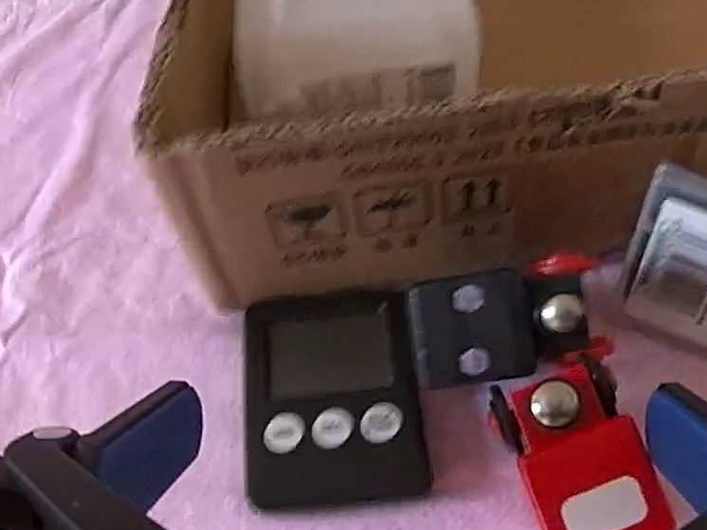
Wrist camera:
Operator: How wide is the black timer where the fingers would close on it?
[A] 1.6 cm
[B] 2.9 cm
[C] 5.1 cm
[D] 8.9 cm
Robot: C
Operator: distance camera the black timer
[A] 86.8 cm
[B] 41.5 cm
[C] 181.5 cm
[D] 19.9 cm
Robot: D
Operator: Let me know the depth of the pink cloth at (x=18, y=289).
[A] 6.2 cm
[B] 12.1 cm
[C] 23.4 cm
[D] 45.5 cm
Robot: C
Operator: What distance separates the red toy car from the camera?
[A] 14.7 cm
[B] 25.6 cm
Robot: A
